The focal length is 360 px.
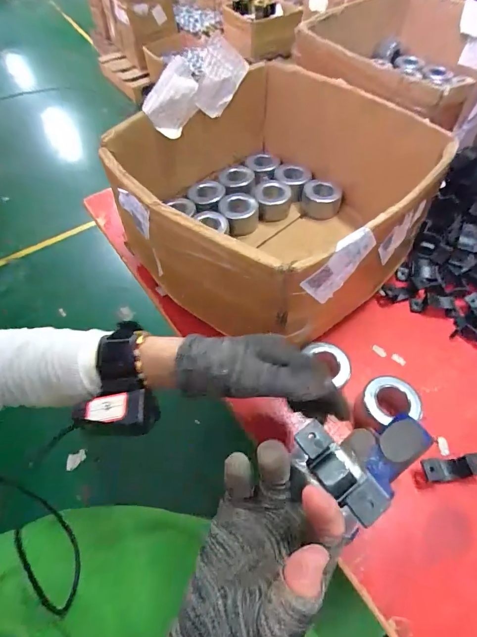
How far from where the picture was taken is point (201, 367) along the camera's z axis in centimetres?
28.5

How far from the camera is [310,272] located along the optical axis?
318mm

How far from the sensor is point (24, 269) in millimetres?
1614

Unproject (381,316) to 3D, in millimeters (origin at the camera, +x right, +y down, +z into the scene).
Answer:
(196, -3, 489)

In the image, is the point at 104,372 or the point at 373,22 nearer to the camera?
the point at 104,372

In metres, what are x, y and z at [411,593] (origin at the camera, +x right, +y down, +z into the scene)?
(0.155, 0.245, 0.319)

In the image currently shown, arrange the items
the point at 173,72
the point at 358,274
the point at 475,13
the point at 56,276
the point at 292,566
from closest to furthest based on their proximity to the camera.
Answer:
the point at 292,566, the point at 358,274, the point at 173,72, the point at 475,13, the point at 56,276

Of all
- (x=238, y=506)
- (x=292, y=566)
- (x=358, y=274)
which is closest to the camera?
(x=292, y=566)

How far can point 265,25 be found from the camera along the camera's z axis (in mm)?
1898

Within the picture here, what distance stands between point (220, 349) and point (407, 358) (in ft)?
0.93

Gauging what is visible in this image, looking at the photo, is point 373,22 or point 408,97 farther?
point 373,22

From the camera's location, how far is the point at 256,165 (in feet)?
2.06

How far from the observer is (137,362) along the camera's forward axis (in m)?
0.31

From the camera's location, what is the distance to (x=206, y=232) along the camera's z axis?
0.34m

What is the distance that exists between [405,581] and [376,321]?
286 millimetres

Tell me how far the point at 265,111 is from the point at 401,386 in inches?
19.15

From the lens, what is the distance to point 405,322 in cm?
48.2

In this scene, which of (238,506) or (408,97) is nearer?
(238,506)

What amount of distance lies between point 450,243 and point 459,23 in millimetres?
511

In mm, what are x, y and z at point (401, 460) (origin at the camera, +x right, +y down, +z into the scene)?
(141, 124, 311)

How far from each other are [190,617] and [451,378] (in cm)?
37.8

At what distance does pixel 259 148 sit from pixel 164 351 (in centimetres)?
47.9

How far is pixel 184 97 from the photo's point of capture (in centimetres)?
50.1
